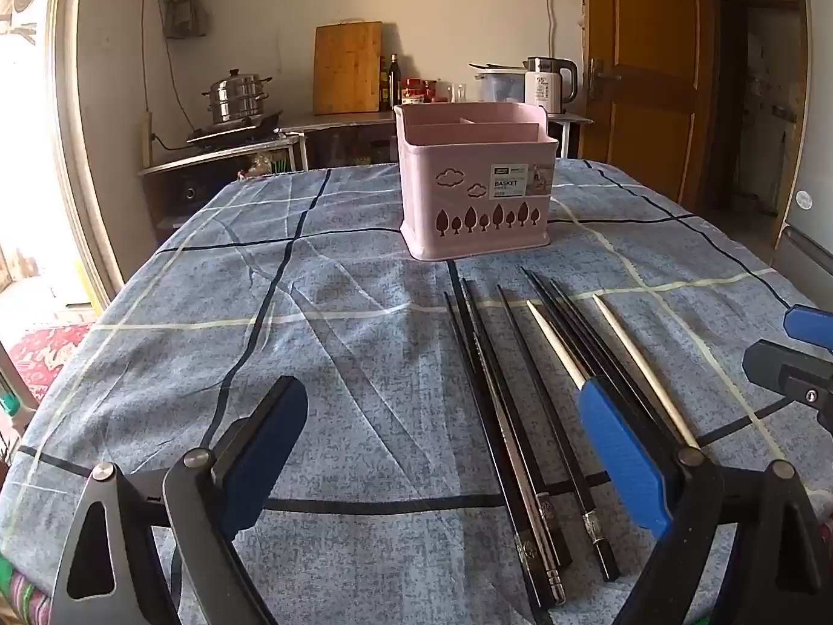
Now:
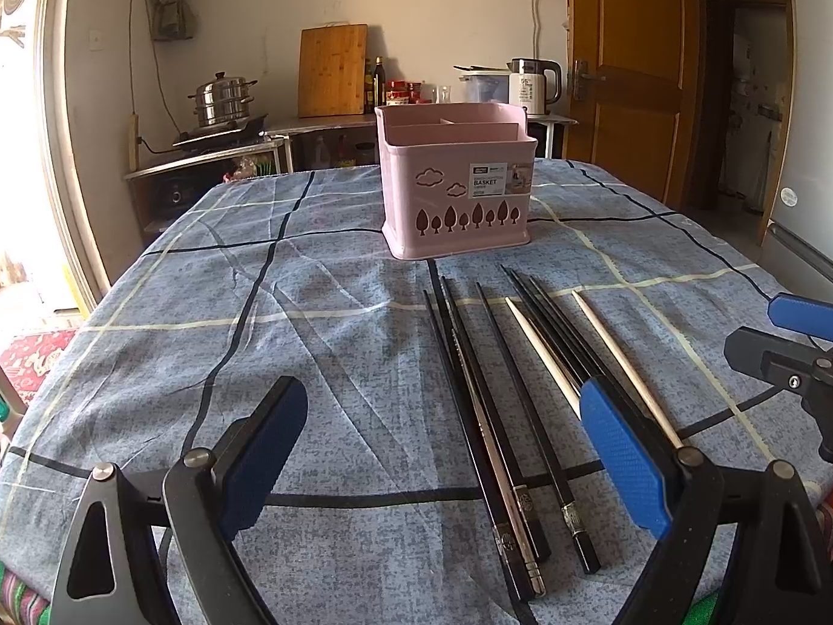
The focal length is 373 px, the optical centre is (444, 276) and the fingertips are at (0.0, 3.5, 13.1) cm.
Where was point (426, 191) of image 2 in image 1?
[446, 192]
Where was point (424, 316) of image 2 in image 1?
[445, 318]
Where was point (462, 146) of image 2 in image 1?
[482, 147]
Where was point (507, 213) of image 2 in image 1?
[527, 214]
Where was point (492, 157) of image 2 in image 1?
[513, 157]
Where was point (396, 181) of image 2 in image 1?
[416, 182]
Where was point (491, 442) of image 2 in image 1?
[513, 448]
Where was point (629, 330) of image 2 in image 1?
[649, 336]
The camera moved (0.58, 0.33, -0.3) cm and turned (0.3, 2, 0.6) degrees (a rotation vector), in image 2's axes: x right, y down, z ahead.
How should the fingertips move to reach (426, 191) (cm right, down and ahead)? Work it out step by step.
In image 1: (446, 192)
Lens distortion: small
With the camera's turn undone = (446, 192) rotated by (-0.3, -2, -0.6) degrees = (432, 194)
Parallax in x = 432 - 426 = 6 px, too small to triangulate
Estimated depth ~ 33.1 cm
Right of the camera ~ -1.7 cm
Down from the camera ~ -7.7 cm
From the fingertips = (right, down, depth) - fingertips = (-1.7, -7.7, 33.1) - (0.0, 3.5, 13.1) = (-1.7, -11.2, 20.0) cm
If I closed now, would that point be between the fingertips? no
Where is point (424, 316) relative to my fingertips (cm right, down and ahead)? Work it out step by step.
In image 1: (445, 318)
Lens distortion: small
With the camera's turn undone = (445, 318) rotated by (-0.3, -2, -0.6) degrees = (432, 320)
Parallax in x = 432 - 424 = 8 px, too small to triangulate
Estimated depth ~ 27.6 cm
Right of the camera = (x - centre x) * depth / focal length = (424 - 444) * 27.6 / 373 = -1.5 cm
Down from the camera = (y - centre y) * depth / focal length = (316 - 276) * 27.6 / 373 = 3.0 cm
From the fingertips = (right, down, depth) - fingertips = (-1.5, 3.0, 27.6) - (0.0, 3.5, 13.1) = (-1.5, -0.5, 14.5) cm
If I closed now, would that point be between the fingertips? no
